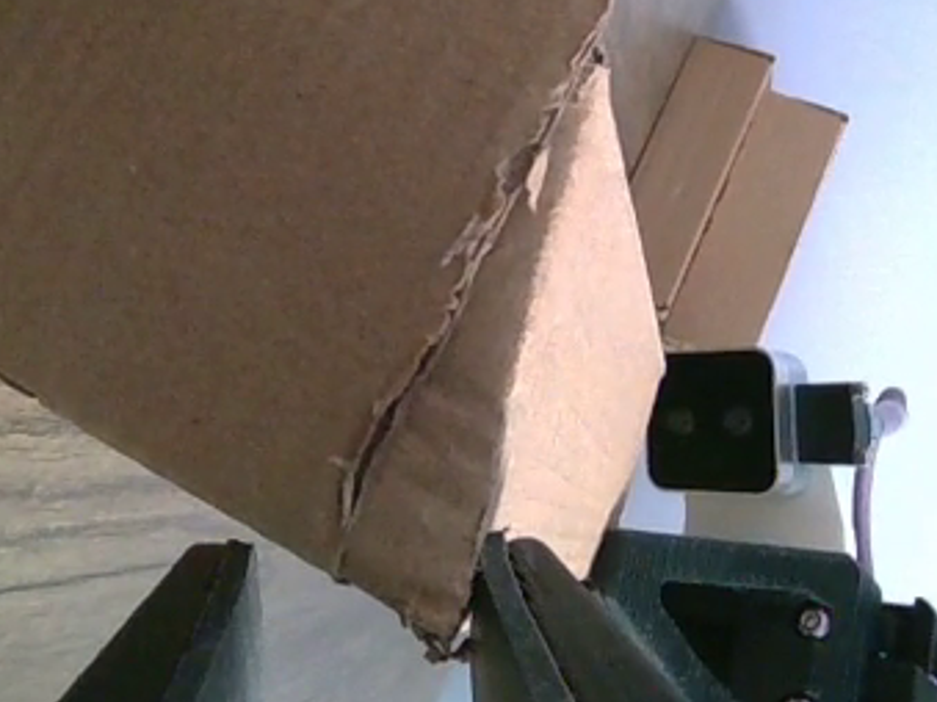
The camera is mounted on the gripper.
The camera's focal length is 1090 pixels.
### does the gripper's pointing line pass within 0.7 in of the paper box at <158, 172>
no

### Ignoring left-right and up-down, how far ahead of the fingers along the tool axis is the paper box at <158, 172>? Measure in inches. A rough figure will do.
1 in

